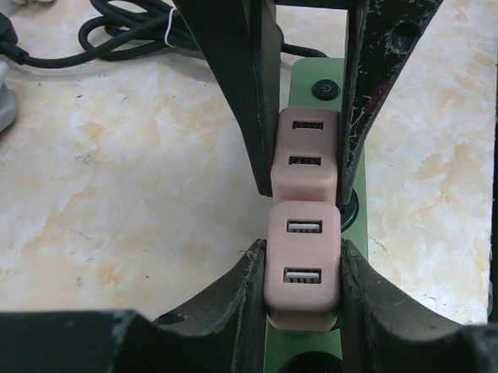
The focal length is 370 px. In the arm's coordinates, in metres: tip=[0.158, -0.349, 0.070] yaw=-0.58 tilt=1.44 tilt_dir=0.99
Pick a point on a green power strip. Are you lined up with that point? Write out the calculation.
Green power strip: pixel (286, 344)
Going straight down, the gripper lands at: (303, 249)
Offset right in the image: about -0.007 m
Offset up in the image: about -0.032 m
Image right, in the arm's axes = (cos(yaw), sin(yaw)) = (cos(-0.58), sin(-0.58)) = (0.836, -0.548)
Image up, in the arm's axes = (-sin(yaw), cos(yaw)) = (0.548, 0.836)
Move = offset right * image right + offset up * image up = -0.007 * (0.836, -0.548) + (-0.032) * (0.548, 0.836) = (-0.023, -0.023) m
Goal = tip + move = (0.158, -0.349) + (-0.023, -0.023) = (0.135, -0.372) m
Distance to move = sqrt((-0.023)^2 + (-0.023)^2) = 0.033 m
Lined up (within 0.02 m)? 0.033 >= 0.02, so no
